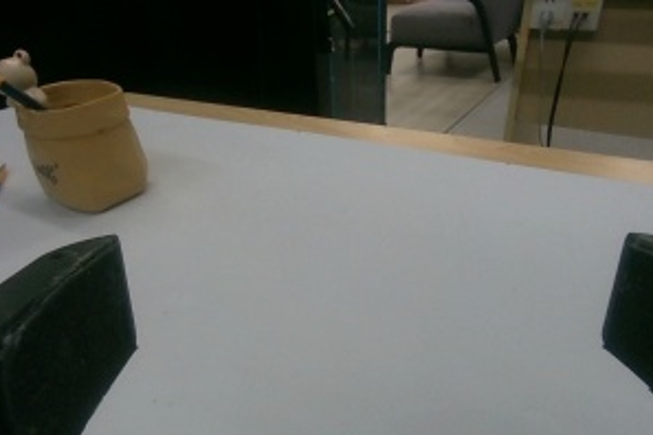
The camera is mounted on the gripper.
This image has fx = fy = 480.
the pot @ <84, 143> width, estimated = 75 mm.
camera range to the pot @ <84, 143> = 323 mm.
